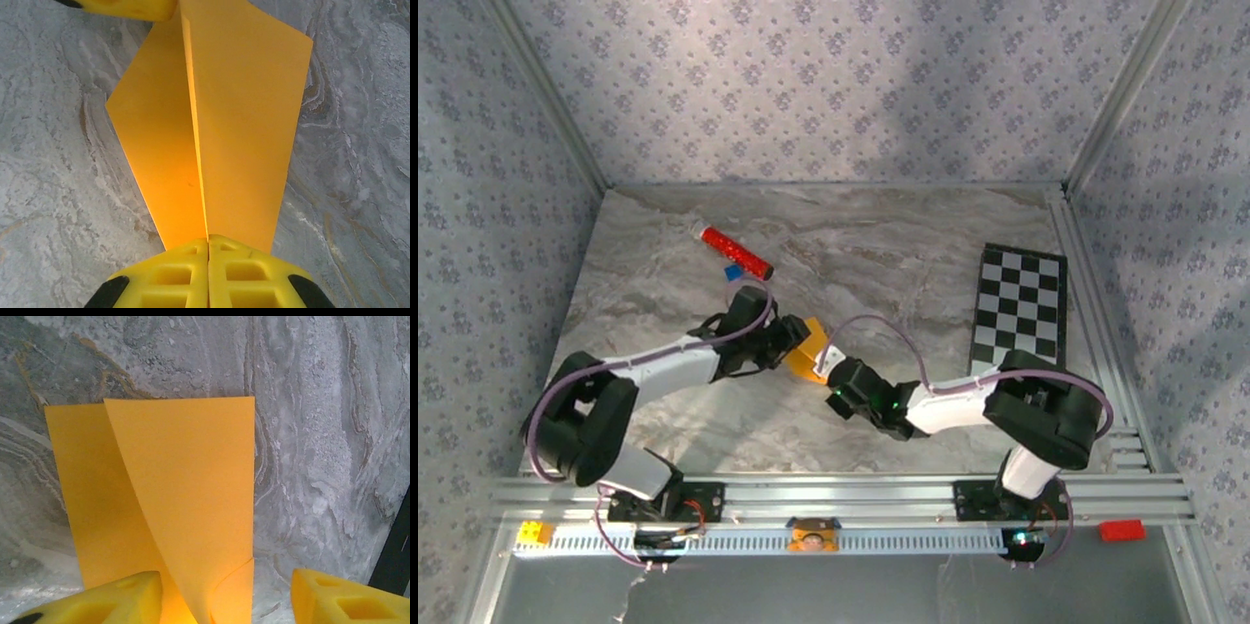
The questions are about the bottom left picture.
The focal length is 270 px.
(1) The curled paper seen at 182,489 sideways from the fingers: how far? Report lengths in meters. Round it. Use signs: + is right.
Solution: -0.02
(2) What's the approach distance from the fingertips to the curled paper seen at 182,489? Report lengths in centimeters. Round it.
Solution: 4
